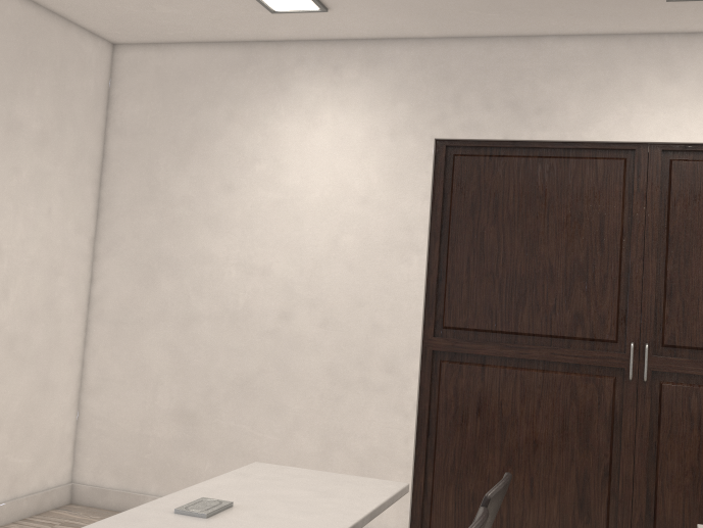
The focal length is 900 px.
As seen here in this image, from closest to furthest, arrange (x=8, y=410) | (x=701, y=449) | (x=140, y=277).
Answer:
(x=701, y=449) < (x=8, y=410) < (x=140, y=277)

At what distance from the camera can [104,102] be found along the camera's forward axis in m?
5.76

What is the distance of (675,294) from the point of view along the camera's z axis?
15.7ft

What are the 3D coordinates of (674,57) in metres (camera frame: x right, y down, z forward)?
(1.72, -1.09, 4.79)

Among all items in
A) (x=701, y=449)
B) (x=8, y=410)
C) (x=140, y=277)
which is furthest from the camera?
(x=140, y=277)

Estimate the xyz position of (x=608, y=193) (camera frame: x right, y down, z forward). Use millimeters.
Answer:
(1387, -381, 4898)

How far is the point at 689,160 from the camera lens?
4.79m

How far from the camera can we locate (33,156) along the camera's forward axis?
5120mm

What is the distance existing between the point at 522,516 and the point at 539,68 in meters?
2.43

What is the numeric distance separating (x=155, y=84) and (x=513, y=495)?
10.8 feet

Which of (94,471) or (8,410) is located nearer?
(8,410)

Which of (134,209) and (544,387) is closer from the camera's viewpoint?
(544,387)

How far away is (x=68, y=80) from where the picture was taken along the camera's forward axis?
539cm

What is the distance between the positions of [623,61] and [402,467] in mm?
2527

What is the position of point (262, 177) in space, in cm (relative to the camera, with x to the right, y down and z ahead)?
(-54, -53, 545)

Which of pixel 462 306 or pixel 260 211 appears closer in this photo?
pixel 462 306

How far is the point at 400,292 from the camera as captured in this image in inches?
203

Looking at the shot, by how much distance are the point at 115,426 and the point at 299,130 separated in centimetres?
216

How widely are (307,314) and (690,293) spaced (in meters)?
2.10

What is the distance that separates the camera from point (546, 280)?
16.3 feet

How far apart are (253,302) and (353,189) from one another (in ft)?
2.98

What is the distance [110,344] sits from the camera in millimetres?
5690

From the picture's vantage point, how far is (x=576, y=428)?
16.0 ft
